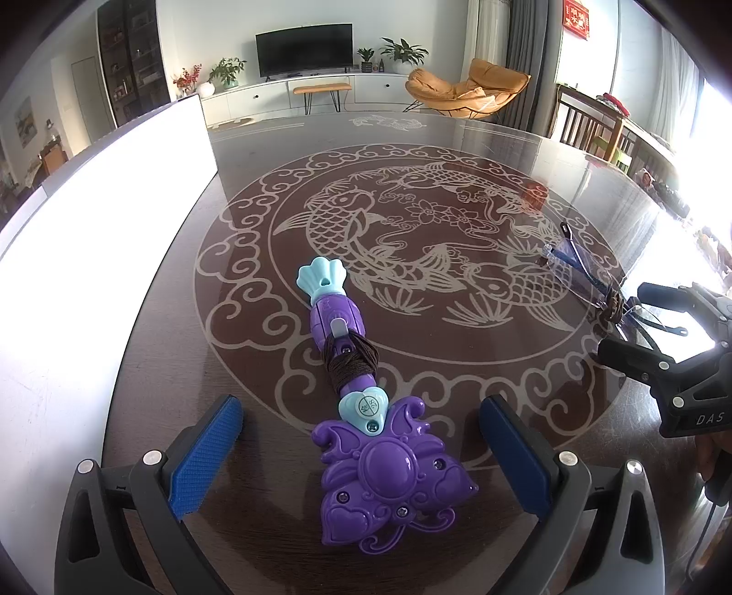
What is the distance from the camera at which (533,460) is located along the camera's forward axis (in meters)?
0.065

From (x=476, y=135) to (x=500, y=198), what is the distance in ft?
0.725

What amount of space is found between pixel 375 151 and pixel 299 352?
0.843 feet

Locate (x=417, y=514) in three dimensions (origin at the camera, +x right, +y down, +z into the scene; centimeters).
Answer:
(2.1, 6.9, 8.0)

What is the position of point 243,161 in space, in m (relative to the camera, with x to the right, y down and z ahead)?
(-0.139, -0.188, 0.281)

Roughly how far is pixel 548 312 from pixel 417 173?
0.180 metres

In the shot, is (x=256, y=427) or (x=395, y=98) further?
(x=395, y=98)

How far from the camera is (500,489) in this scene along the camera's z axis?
0.093 meters

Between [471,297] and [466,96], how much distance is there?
72.06 inches

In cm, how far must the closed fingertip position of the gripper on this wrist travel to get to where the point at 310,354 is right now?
2.9

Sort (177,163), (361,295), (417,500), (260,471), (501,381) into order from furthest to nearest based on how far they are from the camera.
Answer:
1. (177,163)
2. (361,295)
3. (501,381)
4. (260,471)
5. (417,500)

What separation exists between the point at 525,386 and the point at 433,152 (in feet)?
0.926

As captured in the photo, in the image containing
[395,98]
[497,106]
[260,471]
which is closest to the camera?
[260,471]

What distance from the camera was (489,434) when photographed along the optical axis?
0.322 feet

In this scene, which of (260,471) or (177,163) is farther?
(177,163)

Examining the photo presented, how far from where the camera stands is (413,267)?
6.56 inches

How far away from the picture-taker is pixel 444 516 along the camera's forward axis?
0.078 meters

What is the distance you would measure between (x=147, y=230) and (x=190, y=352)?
107 mm

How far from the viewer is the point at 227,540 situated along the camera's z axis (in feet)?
0.263

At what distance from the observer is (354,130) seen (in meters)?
0.331

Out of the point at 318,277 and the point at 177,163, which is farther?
the point at 177,163

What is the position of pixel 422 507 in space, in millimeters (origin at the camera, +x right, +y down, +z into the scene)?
(22, 64, 78)

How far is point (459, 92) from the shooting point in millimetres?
1292

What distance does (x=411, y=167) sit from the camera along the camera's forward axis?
25.4cm

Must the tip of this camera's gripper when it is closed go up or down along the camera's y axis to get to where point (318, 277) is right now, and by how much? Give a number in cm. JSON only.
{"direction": "up", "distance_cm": 5.4}

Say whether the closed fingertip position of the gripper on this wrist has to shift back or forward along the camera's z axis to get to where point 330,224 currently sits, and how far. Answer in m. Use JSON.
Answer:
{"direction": "forward", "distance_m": 0.062}

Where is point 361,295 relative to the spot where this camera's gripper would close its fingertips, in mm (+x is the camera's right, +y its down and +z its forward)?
(2, -47, 23)
